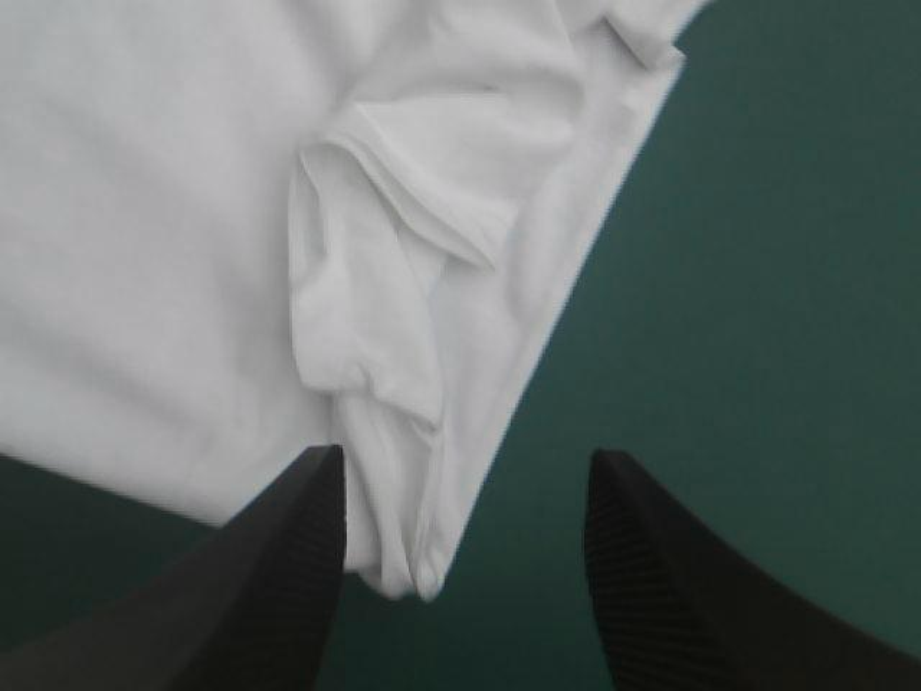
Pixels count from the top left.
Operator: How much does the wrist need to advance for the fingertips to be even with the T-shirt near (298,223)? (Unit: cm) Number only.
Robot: 16.8
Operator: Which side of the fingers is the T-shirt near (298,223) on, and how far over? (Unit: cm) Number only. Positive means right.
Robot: -6.4
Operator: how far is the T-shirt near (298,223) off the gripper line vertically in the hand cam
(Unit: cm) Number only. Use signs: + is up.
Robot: 0.8
